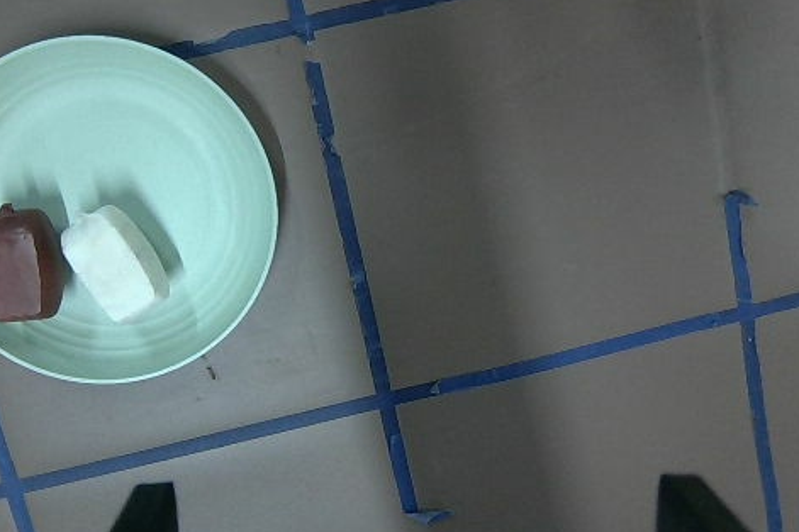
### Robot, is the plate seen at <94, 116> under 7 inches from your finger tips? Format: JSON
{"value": false}

